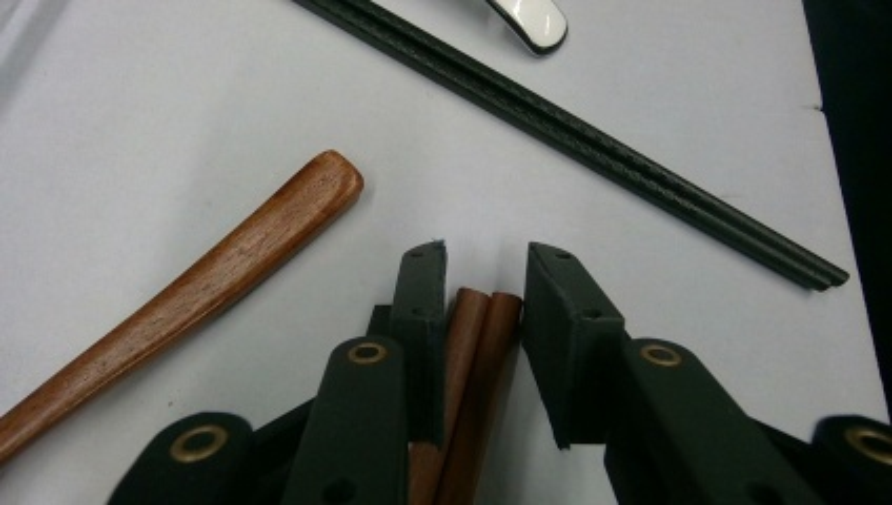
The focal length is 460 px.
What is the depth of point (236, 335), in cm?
11.2
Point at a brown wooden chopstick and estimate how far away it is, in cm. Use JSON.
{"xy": [470, 312], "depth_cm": 9.4}
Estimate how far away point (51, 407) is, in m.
0.097
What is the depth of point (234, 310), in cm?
11.4
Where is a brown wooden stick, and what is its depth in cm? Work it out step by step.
Pixel: (322, 188)
Edge pixels: (159, 294), (190, 331)
Apparent size = sqrt((190 - 159)**2 + (331 - 294)**2) = 48 px
Real size ~ 1.2 cm
Depth = focal length * real size / apparent size = 460 * 1.2 / 48 = 11.5 cm
